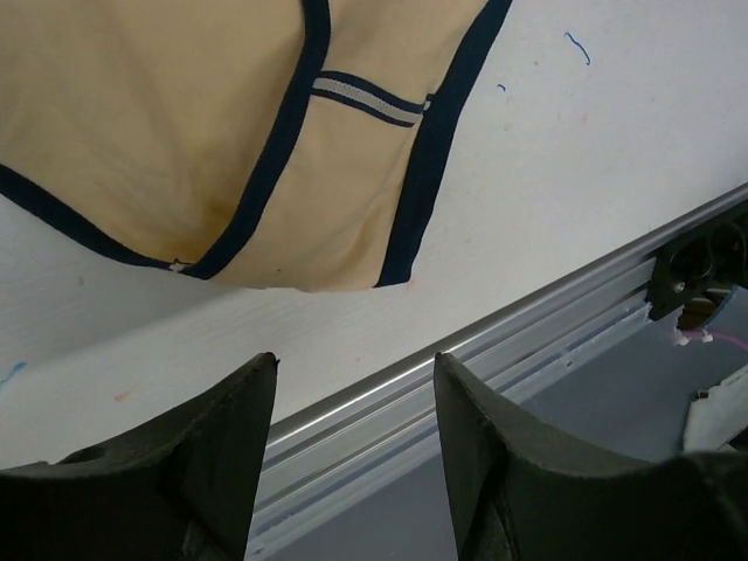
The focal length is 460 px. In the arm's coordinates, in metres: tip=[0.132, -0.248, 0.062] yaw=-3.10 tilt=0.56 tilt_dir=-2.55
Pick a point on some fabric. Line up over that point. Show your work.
Fabric: pixel (246, 143)
Where the gripper would land: (298, 282)
Error right in the picture ≈ -0.014 m
Error up in the picture ≈ 0.059 m
Picture right, in the arm's axes = (cos(yaw), sin(yaw)) = (cos(-3.10), sin(-3.10)) = (-0.999, -0.042)
Picture up, in the arm's axes = (-sin(yaw), cos(yaw)) = (0.042, -0.999)
Move = error right × picture right + error up × picture up = -0.014 × (-0.999, -0.042) + 0.059 × (0.042, -0.999) = (0.016, -0.058) m
Target = tip + move = (0.132, -0.248) + (0.016, -0.058) = (0.148, -0.306) m
Length of the move = √(0.016² + (-0.058)²) = 0.060 m
Already lined up (within 0.02 m)? 0.060 ≥ 0.02, so no
